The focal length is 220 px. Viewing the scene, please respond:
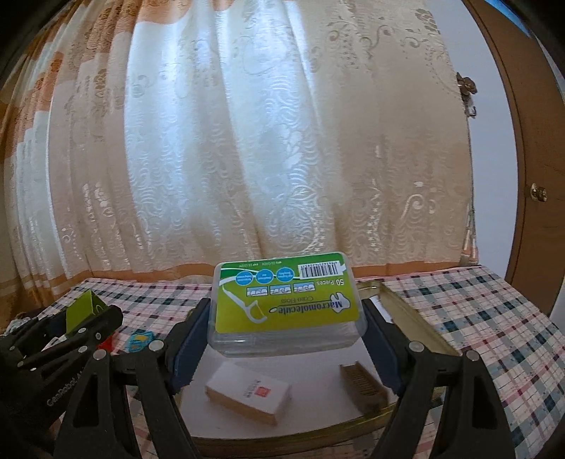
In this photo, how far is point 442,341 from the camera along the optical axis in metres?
0.169

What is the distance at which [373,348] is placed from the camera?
0.279 feet

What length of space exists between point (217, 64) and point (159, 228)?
0.369 m

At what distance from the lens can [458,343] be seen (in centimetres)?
20.5

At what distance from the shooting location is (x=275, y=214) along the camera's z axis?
0.398m

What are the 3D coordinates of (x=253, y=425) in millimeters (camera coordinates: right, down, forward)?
(-31, 174, 152)

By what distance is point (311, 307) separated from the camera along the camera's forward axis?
0.099 metres

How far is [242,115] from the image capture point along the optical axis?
0.337 meters

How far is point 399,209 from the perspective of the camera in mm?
365

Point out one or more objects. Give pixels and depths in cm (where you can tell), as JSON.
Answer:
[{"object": "floss box", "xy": [286, 300], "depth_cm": 10.2}, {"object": "brown wooden door", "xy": [530, 148]}, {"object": "counter", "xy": [494, 318]}, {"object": "tray", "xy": [417, 318], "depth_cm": 22.0}, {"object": "round brass knob", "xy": [539, 192]}]

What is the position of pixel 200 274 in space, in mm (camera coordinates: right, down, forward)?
(-196, 71, 476)

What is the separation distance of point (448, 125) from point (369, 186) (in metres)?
0.221

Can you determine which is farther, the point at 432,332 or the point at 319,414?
the point at 432,332

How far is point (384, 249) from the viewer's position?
401mm

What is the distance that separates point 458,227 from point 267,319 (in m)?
0.476

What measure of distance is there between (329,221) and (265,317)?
315 millimetres

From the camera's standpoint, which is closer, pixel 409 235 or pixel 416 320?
pixel 416 320

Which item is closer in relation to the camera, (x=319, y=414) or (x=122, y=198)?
(x=319, y=414)
